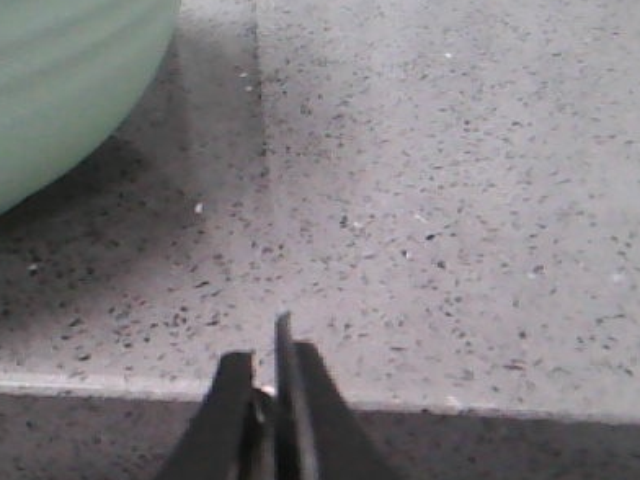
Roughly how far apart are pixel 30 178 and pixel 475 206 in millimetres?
121

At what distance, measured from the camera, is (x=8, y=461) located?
0.623 feet

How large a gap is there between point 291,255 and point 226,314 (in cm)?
2.7

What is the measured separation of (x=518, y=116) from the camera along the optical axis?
26.9 cm

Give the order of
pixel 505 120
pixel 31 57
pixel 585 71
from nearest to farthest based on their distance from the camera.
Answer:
pixel 31 57 → pixel 505 120 → pixel 585 71

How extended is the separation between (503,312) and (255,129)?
0.347 ft

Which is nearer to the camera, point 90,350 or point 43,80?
point 43,80

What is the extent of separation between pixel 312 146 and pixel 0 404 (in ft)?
0.402

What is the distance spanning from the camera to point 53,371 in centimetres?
18.2

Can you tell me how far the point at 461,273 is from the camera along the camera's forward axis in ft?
0.688

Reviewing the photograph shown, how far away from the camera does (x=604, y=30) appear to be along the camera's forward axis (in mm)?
319

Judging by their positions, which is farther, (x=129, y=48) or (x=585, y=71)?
(x=585, y=71)

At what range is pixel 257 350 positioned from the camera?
18.8 centimetres

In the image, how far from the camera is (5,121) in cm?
16.5

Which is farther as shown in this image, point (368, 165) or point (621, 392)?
point (368, 165)

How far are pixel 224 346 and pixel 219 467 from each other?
4.20 inches

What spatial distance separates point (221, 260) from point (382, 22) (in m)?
0.158

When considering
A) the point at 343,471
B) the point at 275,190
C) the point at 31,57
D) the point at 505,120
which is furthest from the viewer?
the point at 505,120

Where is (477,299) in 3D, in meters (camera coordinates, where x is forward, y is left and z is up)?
(0.202, -0.038, -0.014)

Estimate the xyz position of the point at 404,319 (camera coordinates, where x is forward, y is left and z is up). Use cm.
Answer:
(19.7, -2.0, -1.9)

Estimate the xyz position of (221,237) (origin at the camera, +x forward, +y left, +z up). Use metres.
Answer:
(0.219, 0.027, 0.001)

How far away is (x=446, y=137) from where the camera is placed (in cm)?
25.8

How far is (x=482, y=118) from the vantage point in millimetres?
268
